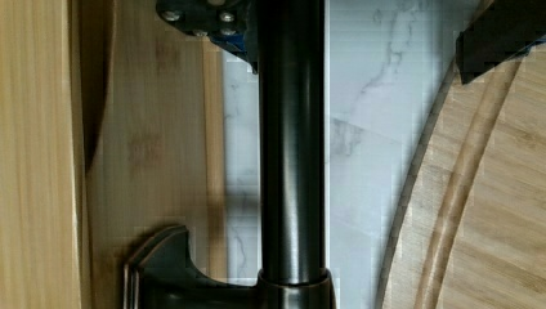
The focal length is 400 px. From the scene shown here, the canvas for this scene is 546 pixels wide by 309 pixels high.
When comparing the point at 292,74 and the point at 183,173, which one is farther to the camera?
the point at 183,173

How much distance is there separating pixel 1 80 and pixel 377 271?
188 mm

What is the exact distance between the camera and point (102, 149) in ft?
0.35

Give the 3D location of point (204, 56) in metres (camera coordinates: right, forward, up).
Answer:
(-0.037, 0.196, 0.047)

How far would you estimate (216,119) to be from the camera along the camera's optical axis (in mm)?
204

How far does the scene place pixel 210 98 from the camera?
20.0 cm

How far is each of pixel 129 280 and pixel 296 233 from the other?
0.05 metres

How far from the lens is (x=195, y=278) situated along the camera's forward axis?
13.9 centimetres

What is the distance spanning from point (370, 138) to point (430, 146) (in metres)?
0.03

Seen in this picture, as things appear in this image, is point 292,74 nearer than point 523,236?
Yes

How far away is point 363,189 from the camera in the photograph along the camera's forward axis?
0.694 feet

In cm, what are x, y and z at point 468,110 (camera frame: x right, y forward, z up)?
(8.8, 18.5, 1.9)

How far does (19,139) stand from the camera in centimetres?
9.3

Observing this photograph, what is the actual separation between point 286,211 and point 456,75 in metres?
0.12

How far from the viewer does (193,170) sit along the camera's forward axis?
0.18 metres

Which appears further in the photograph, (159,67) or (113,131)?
(159,67)

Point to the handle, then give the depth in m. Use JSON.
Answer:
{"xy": [292, 160], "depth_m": 0.123}

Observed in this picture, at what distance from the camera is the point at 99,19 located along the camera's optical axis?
105 mm
